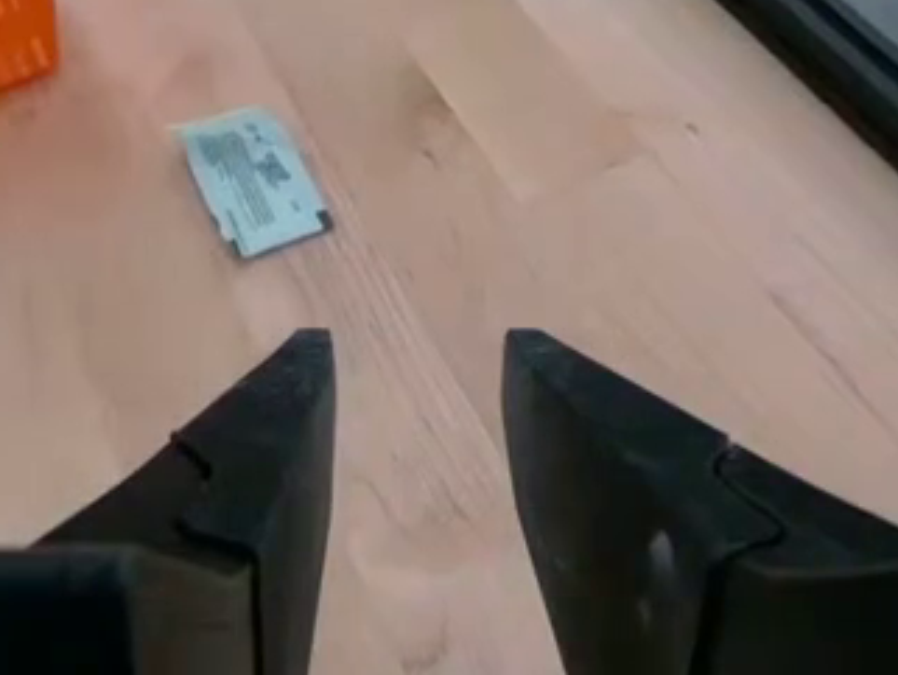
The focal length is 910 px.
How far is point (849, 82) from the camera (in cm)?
29.5
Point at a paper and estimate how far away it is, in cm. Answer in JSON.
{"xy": [244, 158], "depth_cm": 30.3}
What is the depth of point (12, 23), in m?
0.30
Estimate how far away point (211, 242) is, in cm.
28.6
